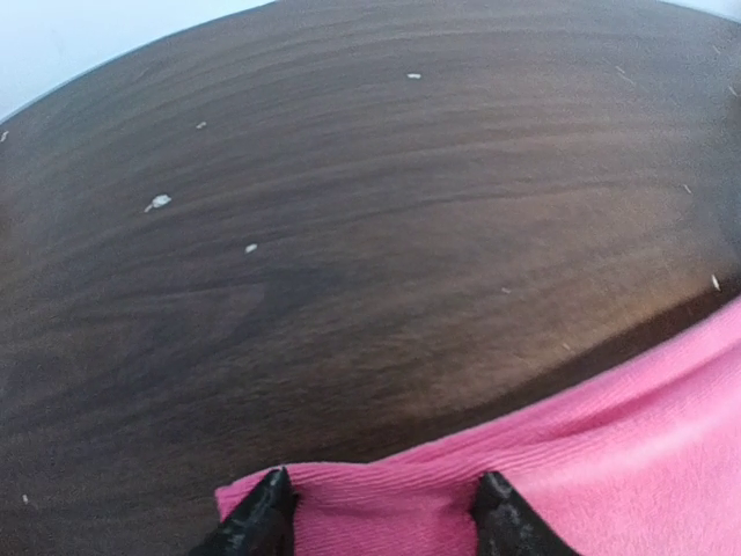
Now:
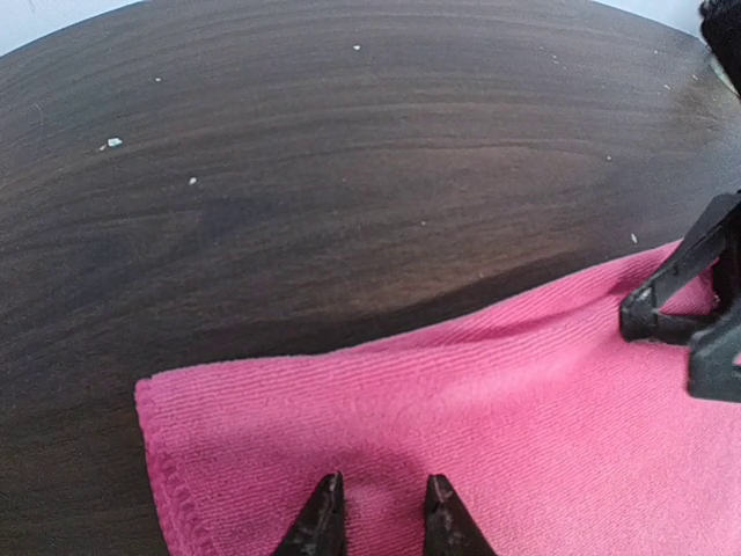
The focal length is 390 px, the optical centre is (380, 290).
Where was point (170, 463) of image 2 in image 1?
out of view
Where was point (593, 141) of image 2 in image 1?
[670, 171]
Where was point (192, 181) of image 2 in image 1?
[250, 248]
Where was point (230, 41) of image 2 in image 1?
[276, 75]
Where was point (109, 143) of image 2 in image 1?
[157, 201]
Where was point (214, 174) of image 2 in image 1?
[274, 239]
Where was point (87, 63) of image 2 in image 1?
[124, 106]
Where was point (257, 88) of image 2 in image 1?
[311, 132]
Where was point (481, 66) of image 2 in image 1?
[548, 90]
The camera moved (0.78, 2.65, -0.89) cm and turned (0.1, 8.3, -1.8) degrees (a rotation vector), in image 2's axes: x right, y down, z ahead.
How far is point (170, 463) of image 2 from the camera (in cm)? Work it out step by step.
Match in image 1: out of view, so can't triangulate
Depth by eye ≈ 8.5 cm
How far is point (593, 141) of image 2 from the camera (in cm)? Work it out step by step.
Match in image 1: (670, 171)
Lens distortion: too large to triangulate
Depth by eye ≈ 18.7 cm
